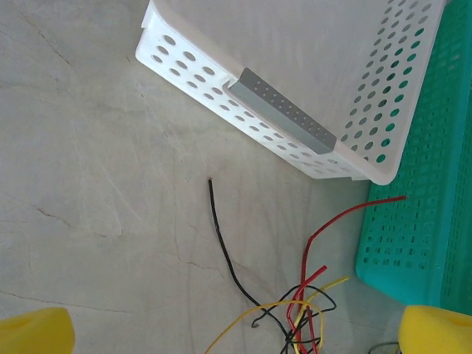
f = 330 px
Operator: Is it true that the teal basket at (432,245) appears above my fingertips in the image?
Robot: yes
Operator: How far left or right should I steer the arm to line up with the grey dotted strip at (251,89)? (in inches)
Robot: 0.4 right
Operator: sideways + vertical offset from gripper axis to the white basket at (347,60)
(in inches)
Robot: 4.8 right / 2.2 up
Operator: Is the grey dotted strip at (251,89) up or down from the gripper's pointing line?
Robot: up
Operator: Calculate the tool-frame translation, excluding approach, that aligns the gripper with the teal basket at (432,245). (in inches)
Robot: 5.8 right / 2.5 down
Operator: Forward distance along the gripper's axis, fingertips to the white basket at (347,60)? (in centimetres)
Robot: 30.3
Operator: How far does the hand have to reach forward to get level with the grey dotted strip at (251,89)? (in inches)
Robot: 5.1
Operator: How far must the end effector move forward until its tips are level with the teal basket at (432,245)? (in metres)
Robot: 0.132
